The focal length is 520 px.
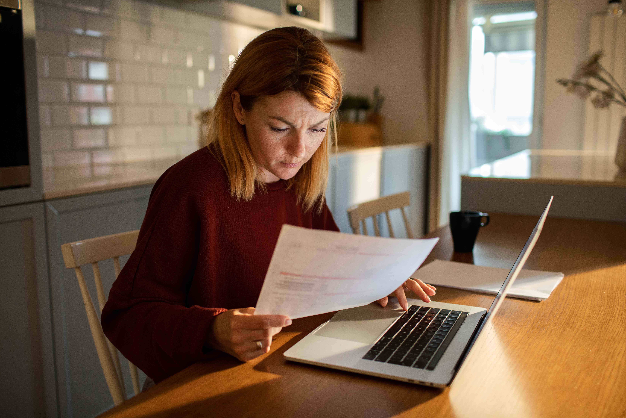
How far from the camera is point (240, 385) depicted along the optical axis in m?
0.73

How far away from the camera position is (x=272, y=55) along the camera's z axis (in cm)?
99

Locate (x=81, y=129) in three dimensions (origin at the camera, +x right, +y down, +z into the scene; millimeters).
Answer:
(-1051, -358, 2344)

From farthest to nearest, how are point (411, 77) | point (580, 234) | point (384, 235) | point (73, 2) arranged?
point (411, 77)
point (384, 235)
point (73, 2)
point (580, 234)

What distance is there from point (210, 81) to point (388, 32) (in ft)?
7.21

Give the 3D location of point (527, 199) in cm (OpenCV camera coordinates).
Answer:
(87, -4, 209)

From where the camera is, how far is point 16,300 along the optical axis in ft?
5.29

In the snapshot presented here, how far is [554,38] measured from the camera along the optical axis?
4.02 metres

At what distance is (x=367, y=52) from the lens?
4773 millimetres

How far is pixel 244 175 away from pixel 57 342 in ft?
3.54

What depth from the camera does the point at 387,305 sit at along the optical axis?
3.33 ft

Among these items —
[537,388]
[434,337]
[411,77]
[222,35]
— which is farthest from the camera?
[411,77]

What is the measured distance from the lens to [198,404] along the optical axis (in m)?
0.69

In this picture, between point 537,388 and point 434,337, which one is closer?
point 537,388

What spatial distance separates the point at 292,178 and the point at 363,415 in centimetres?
73

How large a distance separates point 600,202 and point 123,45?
2206mm

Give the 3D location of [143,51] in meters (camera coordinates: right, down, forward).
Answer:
(-0.85, -0.79, 2.59)

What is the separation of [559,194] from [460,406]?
1.61m

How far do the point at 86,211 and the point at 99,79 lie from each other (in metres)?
0.88

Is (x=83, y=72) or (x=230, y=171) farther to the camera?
(x=83, y=72)

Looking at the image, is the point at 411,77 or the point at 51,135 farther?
the point at 411,77

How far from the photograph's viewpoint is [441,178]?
4484mm

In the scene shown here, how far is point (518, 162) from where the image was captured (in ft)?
9.01
